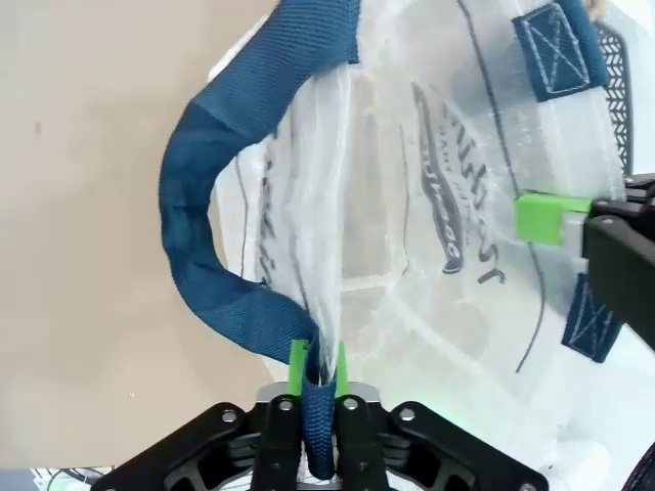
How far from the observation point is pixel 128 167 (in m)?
0.310

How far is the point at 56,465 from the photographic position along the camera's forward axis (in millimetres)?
340

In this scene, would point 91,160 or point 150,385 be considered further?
point 150,385

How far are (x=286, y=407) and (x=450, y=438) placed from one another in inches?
1.87

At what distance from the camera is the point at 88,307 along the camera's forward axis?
1.067ft

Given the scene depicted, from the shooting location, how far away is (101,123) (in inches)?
11.24

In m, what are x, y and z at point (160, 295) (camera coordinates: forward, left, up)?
(0.356, 0.183, -0.031)

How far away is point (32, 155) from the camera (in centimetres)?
26.1

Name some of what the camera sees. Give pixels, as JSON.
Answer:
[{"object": "navy blue strap handle", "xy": [202, 217]}]

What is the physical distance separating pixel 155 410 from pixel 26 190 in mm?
289

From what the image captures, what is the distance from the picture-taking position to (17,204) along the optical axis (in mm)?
266

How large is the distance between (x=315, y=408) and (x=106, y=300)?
32.5cm

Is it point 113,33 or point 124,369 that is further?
point 124,369

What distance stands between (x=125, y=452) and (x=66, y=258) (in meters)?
0.261

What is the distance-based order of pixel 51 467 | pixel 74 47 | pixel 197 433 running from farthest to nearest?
pixel 51 467 → pixel 74 47 → pixel 197 433

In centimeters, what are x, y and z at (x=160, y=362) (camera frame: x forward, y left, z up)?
(37.4, 19.6, -10.9)

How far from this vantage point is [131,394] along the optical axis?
1.207ft

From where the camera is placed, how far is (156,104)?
0.303 metres
